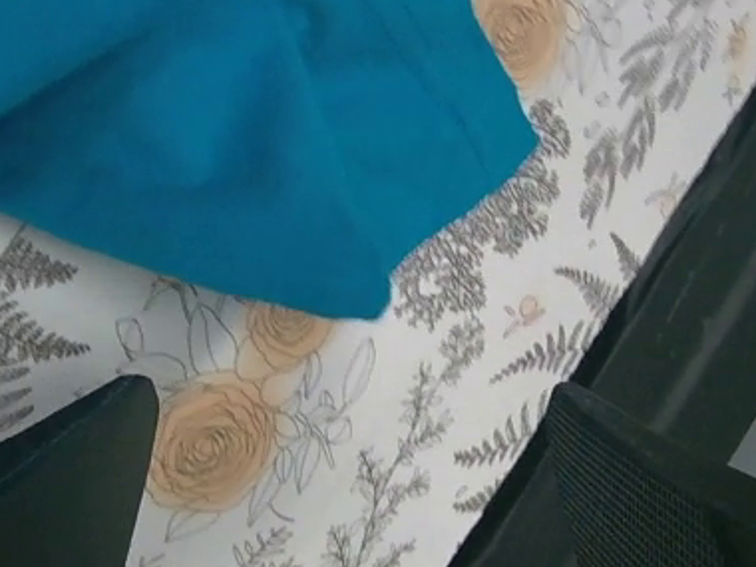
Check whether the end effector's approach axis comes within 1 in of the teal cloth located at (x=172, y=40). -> No.
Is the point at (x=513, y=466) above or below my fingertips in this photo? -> The point at (x=513, y=466) appears below the fingertips in the photo.
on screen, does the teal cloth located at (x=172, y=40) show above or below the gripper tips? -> The teal cloth located at (x=172, y=40) appears above the gripper tips in the photo.
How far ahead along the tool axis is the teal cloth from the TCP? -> The remaining forward travel before the fingers are even with the teal cloth is 2.0 in.
